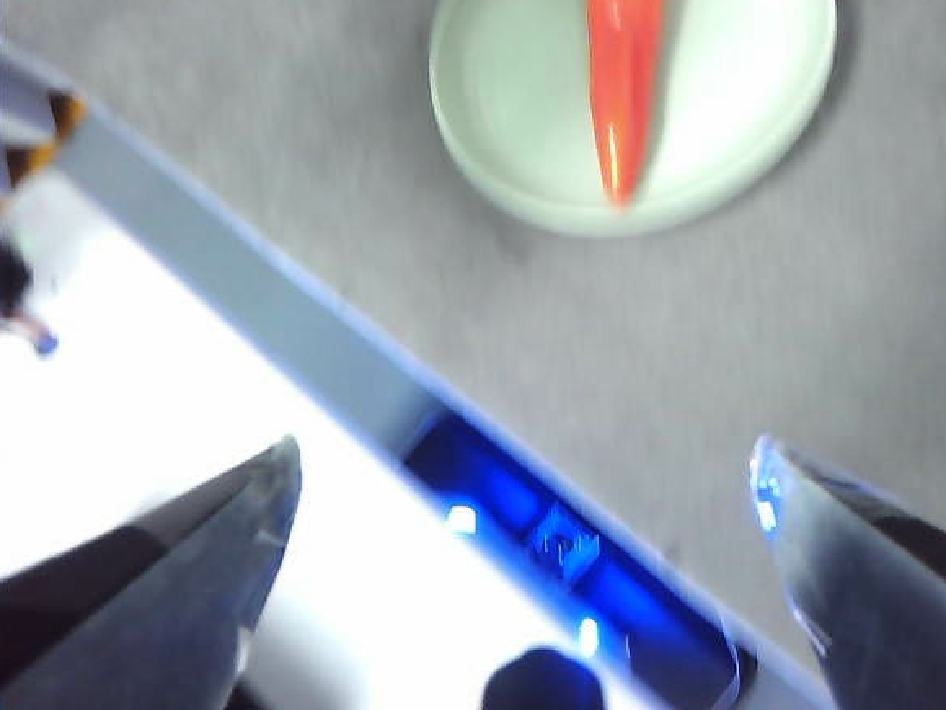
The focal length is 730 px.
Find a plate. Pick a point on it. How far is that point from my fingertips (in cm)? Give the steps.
Where the fingertips would meet: pixel (531, 458), depth ~ 13.4 cm
Plate: pixel (752, 17), depth ~ 36.3 cm
Forward = object depth - fingertip depth = 36.3 - 13.4 = 22.9 cm
Right of the fingertips ~ 10.9 cm
Down from the fingertips ~ -17.3 cm
Total distance = sqrt(forward**2 + right**2 + down**2) = sqrt(22.9**2 + 10.9**2 + (-17.3)**2) = 30.7 cm
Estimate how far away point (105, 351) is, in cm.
44.8
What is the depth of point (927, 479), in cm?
30.5
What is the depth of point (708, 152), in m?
0.354
